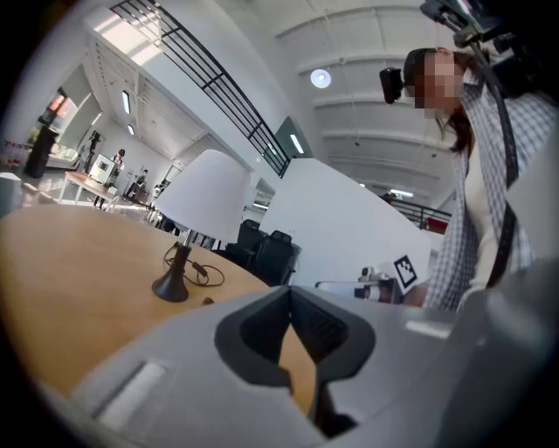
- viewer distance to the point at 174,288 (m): 0.22
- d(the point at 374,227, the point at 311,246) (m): 1.28
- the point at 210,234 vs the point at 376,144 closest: point at 210,234
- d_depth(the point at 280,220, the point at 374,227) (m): 0.96
